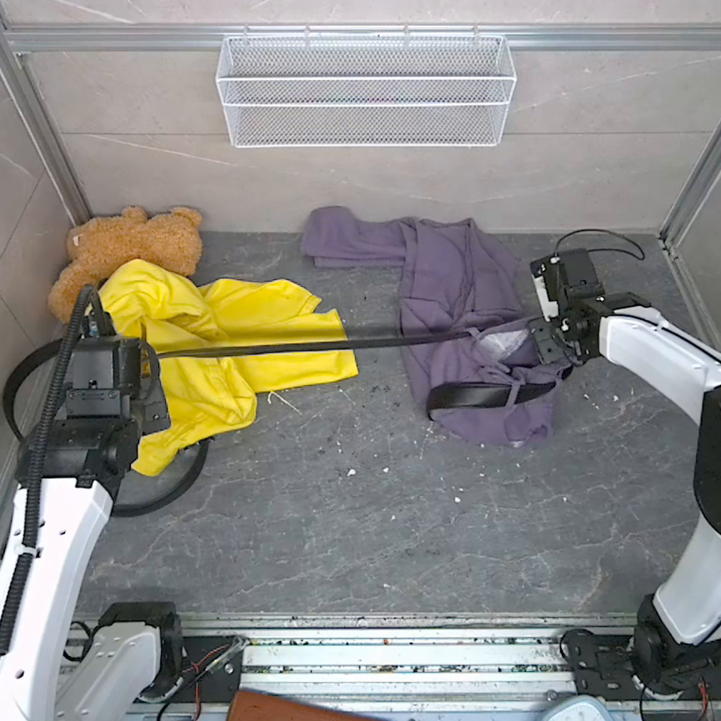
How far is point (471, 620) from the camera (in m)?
0.806
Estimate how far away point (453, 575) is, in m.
0.828
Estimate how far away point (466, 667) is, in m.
0.764
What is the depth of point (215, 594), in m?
0.811
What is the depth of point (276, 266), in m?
1.185
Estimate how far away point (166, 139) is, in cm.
109.6
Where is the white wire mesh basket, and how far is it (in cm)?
(289, 102), 95.1 cm
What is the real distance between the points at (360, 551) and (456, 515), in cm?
14.8
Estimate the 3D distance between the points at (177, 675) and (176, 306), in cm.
48.8
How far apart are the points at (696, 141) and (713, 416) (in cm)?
76.9
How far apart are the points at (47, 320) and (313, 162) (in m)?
0.569
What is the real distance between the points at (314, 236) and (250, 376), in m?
0.320
